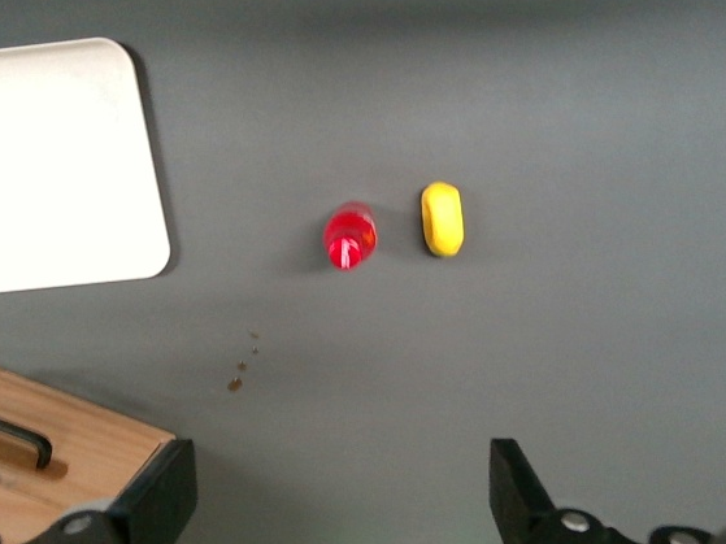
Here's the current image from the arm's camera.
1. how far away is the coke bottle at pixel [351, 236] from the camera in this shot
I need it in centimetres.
Looks like 41.4 cm.
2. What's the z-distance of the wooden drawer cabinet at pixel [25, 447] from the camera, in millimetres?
523 mm from the camera.
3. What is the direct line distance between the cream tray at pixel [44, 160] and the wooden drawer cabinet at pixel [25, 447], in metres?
About 0.316 m, straight-line.
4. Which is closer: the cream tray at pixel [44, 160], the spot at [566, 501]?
I'd say the cream tray at pixel [44, 160].
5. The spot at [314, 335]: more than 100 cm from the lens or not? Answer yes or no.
No
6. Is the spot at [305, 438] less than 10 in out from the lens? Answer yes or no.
No
